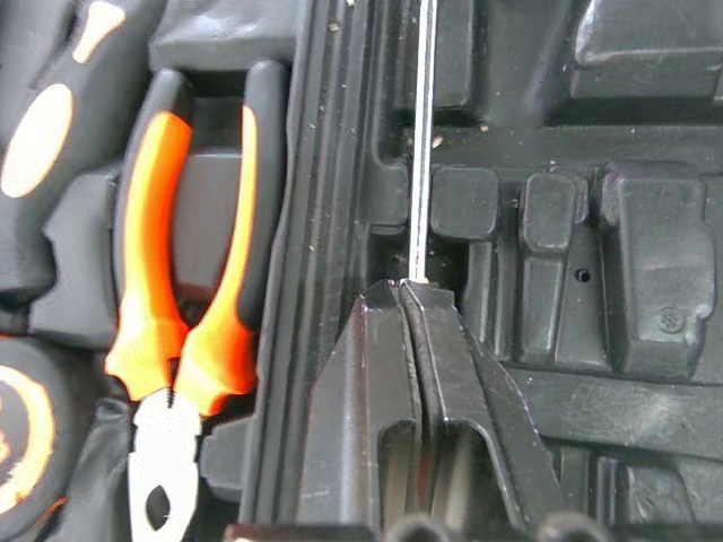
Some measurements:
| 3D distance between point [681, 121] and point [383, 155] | 8 centimeters |
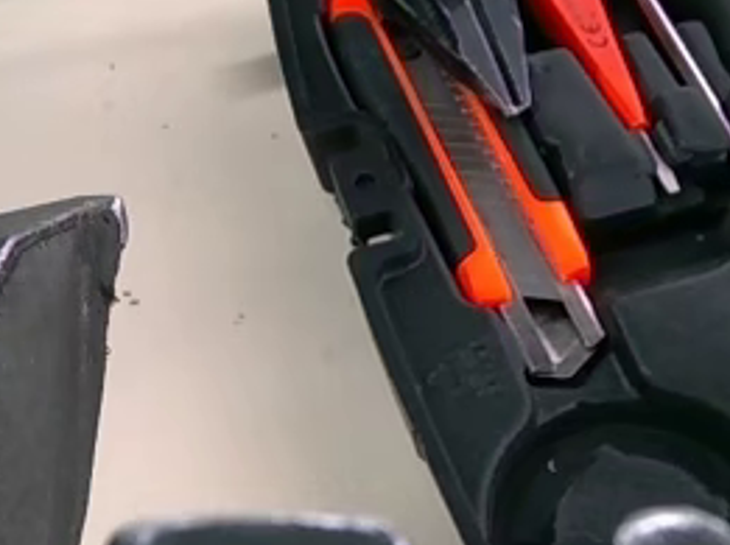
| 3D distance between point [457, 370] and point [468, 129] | 6 centimeters |
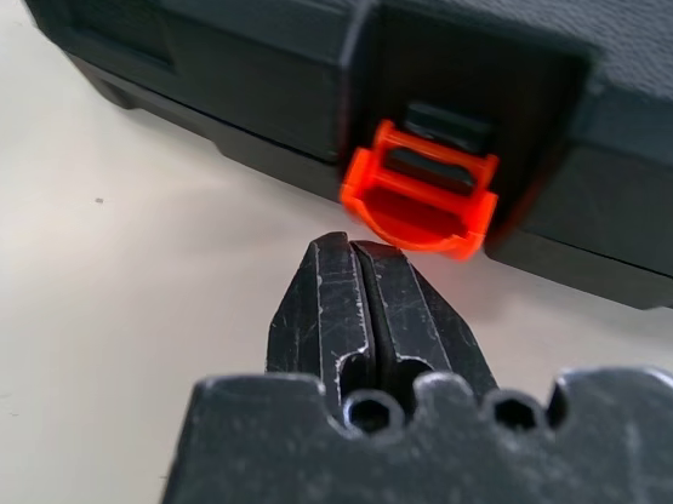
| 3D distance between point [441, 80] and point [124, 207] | 9 centimeters |
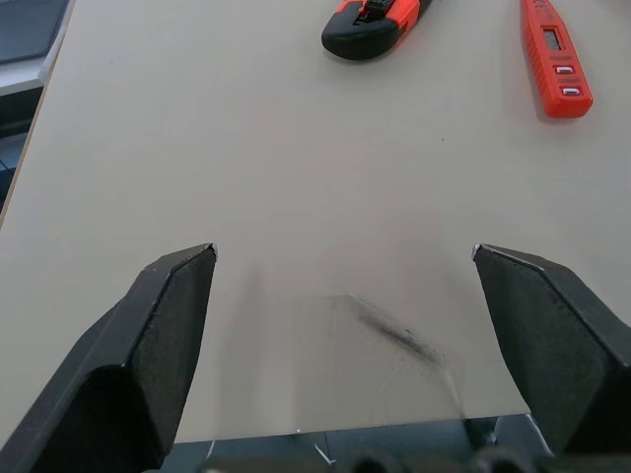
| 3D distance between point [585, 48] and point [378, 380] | 19 centimeters |
